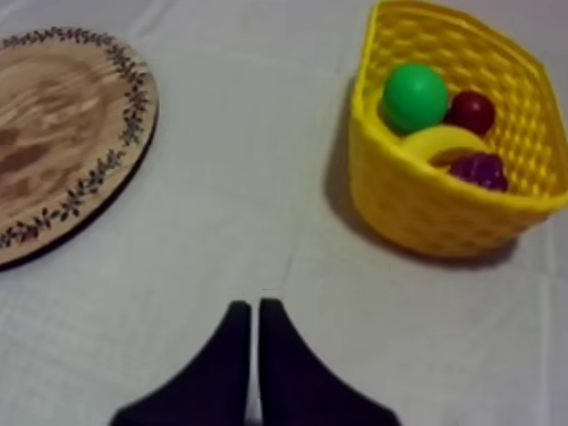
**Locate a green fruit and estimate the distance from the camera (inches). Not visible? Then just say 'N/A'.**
(x=415, y=96), 14.3 in

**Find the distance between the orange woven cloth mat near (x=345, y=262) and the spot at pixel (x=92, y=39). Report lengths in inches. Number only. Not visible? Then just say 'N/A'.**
N/A

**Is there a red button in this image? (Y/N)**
N

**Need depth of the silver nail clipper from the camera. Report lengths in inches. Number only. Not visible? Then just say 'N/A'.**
N/A

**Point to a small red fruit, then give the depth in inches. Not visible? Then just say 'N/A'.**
(x=469, y=111), 14.9 in

